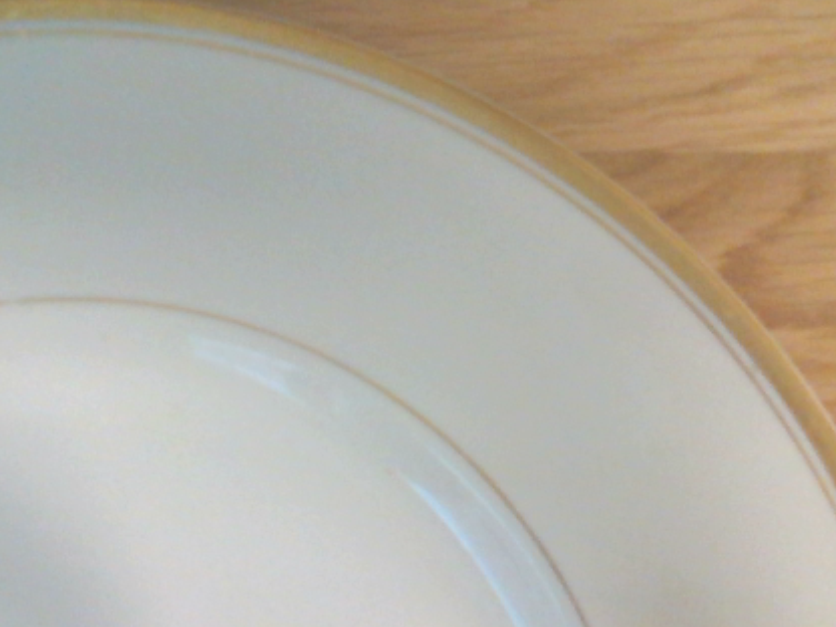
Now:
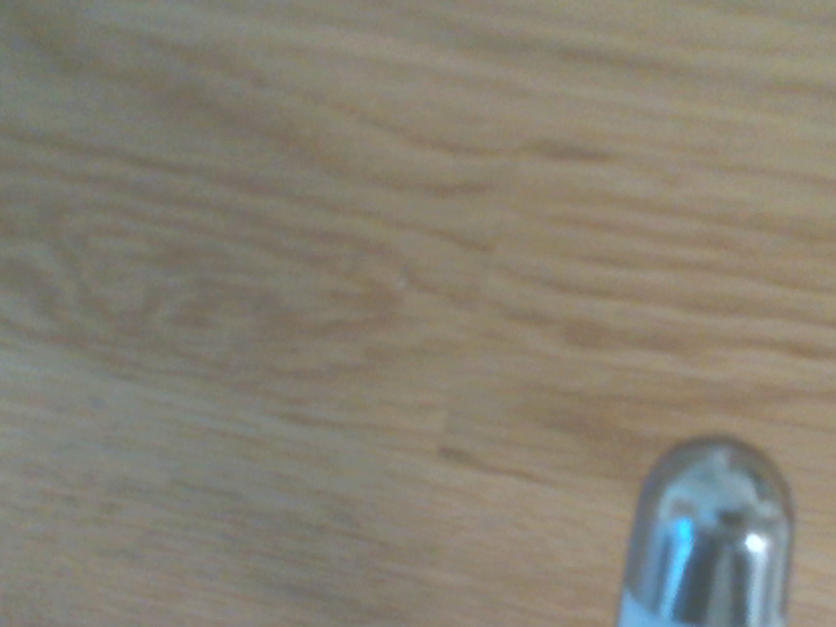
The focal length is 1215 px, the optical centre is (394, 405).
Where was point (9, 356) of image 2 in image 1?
out of view
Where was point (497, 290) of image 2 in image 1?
out of view
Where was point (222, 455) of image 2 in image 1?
out of view
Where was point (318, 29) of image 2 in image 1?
out of view
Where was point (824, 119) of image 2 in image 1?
out of view
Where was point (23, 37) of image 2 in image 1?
out of view
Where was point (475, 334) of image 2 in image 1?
out of view
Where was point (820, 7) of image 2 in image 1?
out of view
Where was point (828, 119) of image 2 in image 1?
out of view
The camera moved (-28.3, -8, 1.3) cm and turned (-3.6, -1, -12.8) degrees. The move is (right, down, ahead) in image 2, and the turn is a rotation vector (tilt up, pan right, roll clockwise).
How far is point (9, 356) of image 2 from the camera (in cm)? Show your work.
Same point in image 1: out of view, so can't triangulate
Depth ≈ 19.1 cm
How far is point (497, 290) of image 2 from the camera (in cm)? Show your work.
Same point in image 1: out of view, so can't triangulate
Depth ≈ 18.8 cm
